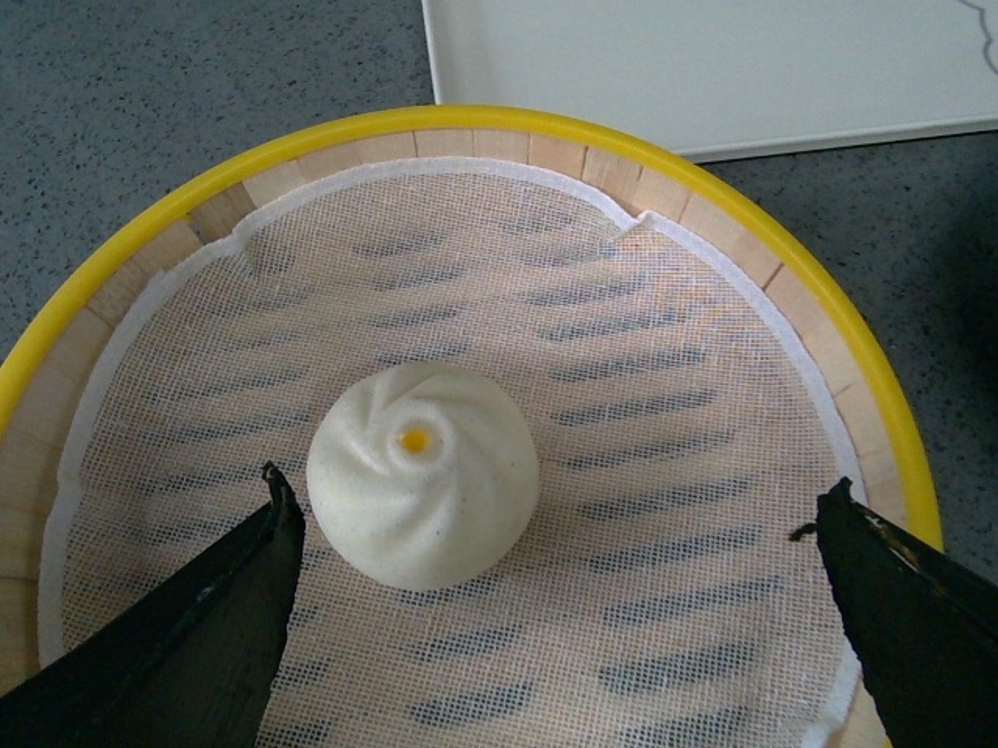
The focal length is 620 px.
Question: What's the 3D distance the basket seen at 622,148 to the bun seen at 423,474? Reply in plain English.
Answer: roughly 10.7 centimeters

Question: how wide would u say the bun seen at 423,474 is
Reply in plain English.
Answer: 5.3 centimeters, roughly.

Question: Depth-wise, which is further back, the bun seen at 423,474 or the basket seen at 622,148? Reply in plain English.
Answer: The basket, by depth.

